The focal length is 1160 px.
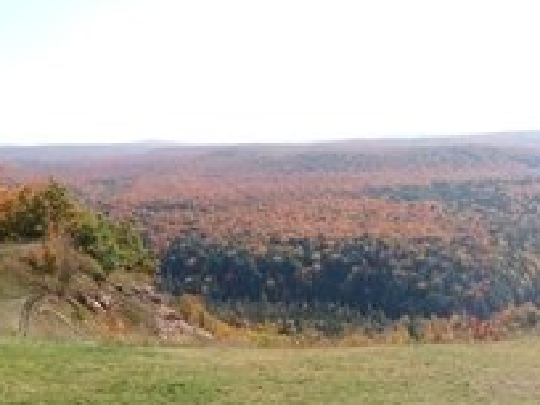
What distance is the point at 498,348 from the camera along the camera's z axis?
3023 centimetres

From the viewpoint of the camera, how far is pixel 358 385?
22.3m

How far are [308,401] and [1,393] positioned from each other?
17.0ft

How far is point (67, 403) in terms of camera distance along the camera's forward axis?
2105 centimetres

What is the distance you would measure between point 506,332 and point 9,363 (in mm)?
45007

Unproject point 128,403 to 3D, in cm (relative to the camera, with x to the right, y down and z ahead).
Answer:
(-227, 342, 2108)

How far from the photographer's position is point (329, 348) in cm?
3370

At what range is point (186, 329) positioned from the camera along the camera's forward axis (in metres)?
59.1

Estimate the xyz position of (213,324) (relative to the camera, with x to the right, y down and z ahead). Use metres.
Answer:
(-2.64, 6.26, 62.58)

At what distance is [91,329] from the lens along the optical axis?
48.4m

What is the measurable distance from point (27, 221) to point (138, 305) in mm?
11111

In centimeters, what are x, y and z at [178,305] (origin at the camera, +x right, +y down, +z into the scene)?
(-462, 561, 6664)

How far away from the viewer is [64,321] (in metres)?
45.4

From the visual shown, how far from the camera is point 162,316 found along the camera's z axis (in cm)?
6126

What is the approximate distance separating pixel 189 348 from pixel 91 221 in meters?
37.3

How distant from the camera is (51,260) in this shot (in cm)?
5735
